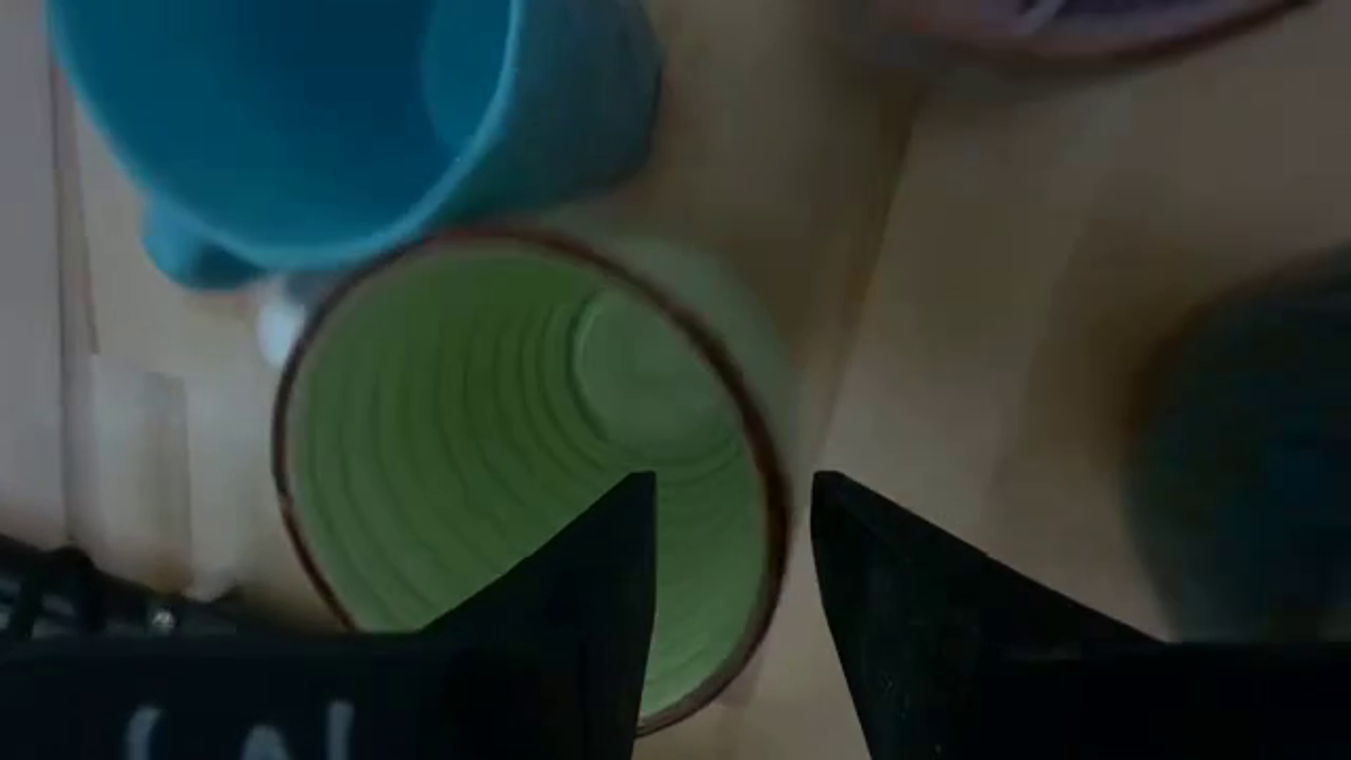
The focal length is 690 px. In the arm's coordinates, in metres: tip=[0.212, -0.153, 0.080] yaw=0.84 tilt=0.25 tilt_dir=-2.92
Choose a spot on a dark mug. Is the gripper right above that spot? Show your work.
Dark mug: pixel (1246, 486)
Going straight down, the gripper lands at: (781, 391)
Error right in the picture: about 0.119 m
Error up in the picture: about -0.019 m
Picture right, in the arm's axes = (cos(yaw), sin(yaw)) = (cos(0.84), sin(0.84)) = (0.667, 0.745)
Picture up, in the arm's axes = (-sin(yaw), cos(yaw)) = (-0.745, 0.667)
Move = error right * picture right + error up * picture up = 0.119 * (0.667, 0.745) + (-0.019) * (-0.745, 0.667) = (0.094, 0.076) m
New position = tip + move = (0.212, -0.153) + (0.094, 0.076) = (0.306, -0.077) m
Length of the move = sqrt(0.094^2 + 0.076^2) = 0.121 m
Lined up (within 0.02 m)? 0.121 >= 0.02, so no
